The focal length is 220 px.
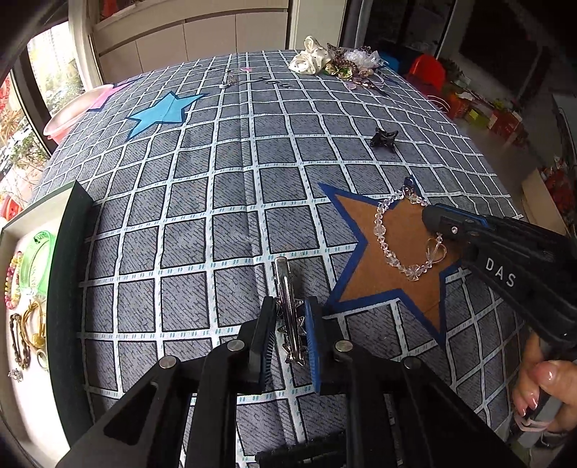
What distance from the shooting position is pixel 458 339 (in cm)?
12.7

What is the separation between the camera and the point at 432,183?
7.82 inches

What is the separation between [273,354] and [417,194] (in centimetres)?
18.8

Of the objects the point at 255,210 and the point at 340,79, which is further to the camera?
the point at 340,79

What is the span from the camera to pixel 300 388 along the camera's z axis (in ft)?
0.36

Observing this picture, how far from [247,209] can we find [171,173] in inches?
3.41

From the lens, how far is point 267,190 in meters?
0.17

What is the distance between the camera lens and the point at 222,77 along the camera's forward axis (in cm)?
28.2

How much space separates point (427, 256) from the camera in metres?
0.16

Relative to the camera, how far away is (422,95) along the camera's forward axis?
338mm

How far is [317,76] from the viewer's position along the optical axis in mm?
302

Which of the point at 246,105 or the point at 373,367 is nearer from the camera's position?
the point at 373,367

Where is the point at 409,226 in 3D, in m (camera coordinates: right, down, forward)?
(0.099, -0.017, 0.168)

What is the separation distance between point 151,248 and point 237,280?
7.3 cm

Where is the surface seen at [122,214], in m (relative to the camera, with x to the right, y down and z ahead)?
(-0.147, -0.028, 0.152)

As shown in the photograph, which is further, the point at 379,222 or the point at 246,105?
the point at 246,105

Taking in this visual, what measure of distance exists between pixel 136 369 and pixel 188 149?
20.0 centimetres

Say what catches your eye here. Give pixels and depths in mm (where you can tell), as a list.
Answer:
- silver hair clip [289, 313]: 125 mm
- checked cloth [231, 202]: 163 mm
- cream scrunchie [307, 58]: 288 mm
- blue star [162, 112]: 229 mm
- dark-walled tray [67, 288]
- green bangle [34, 263]
